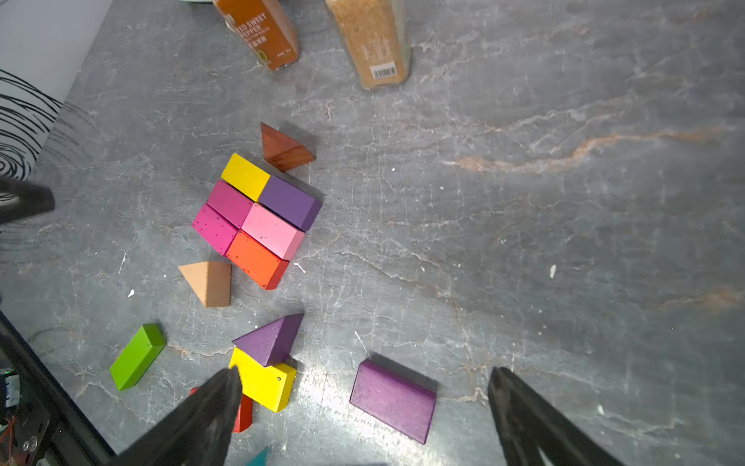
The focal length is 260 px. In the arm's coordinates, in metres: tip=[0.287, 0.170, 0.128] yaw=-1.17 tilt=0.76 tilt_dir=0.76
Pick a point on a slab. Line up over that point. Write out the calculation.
Slab: pixel (265, 225)
Spot straight below the gripper: (414, 338)
Gap right in the image ≈ -0.139 m
Gap up in the image ≈ 0.092 m
Image right, in the arm's axes = (cos(yaw), sin(yaw)) = (cos(-1.17), sin(-1.17)) = (0.390, -0.921)
Image up, in the arm's axes = (-sin(yaw), cos(yaw)) = (0.921, 0.390)
Move = gap right × image right + gap up × image up = -0.139 × (0.390, -0.921) + 0.092 × (0.921, 0.390) = (0.031, 0.164) m
New position = tip + move = (0.287, 0.170) + (0.031, 0.164) = (0.318, 0.334) m
Length of the move = √(0.031² + 0.164²) = 0.167 m
Already lined up (within 0.02 m)? 0.167 ≥ 0.02, so no
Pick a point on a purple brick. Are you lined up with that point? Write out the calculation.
Purple brick: pixel (391, 399)
Spot straight below the gripper: (414, 338)
Gap right in the image ≈ -0.016 m
Gap up in the image ≈ -0.038 m
Image right, in the arm's axes = (cos(yaw), sin(yaw)) = (cos(-1.17), sin(-1.17)) = (0.390, -0.921)
Image up, in the arm's axes = (-sin(yaw), cos(yaw)) = (0.921, 0.390)
Move = gap right × image right + gap up × image up = -0.016 × (0.390, -0.921) + (-0.038) × (0.921, 0.390) = (-0.041, 0.000) m
New position = tip + move = (0.287, 0.170) + (-0.041, 0.000) = (0.246, 0.170) m
Length of the move = √((-0.041)² + 0.000²) = 0.041 m
Lined up (within 0.02 m)? 0.041 ≥ 0.02, so no
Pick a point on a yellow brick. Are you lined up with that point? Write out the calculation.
Yellow brick: pixel (244, 175)
Spot straight below the gripper: (414, 338)
Gap right in the image ≈ -0.171 m
Gap up in the image ≈ 0.144 m
Image right, in the arm's axes = (cos(yaw), sin(yaw)) = (cos(-1.17), sin(-1.17)) = (0.390, -0.921)
Image up, in the arm's axes = (-sin(yaw), cos(yaw)) = (0.921, 0.390)
Move = gap right × image right + gap up × image up = -0.171 × (0.390, -0.921) + 0.144 × (0.921, 0.390) = (0.066, 0.214) m
New position = tip + move = (0.287, 0.170) + (0.066, 0.214) = (0.353, 0.384) m
Length of the move = √(0.066² + 0.214²) = 0.224 m
Lined up (within 0.02 m)? 0.224 ≥ 0.02, so no
